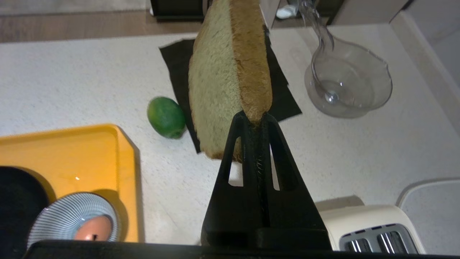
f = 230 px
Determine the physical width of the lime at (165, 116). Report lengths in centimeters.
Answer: 8.7 cm
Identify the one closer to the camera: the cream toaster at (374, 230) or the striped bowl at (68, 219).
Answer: the cream toaster
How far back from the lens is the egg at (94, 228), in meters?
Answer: 0.347 m
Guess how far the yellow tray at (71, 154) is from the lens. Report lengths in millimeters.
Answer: 437 mm
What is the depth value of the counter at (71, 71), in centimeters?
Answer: 51.3 cm
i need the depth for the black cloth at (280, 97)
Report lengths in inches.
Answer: 21.3 in
